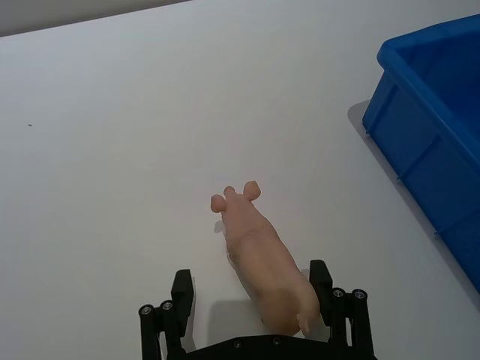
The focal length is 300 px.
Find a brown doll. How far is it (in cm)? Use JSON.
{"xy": [283, 295], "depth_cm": 14.1}
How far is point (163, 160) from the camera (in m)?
0.233
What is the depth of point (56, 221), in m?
0.206
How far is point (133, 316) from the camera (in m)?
0.176
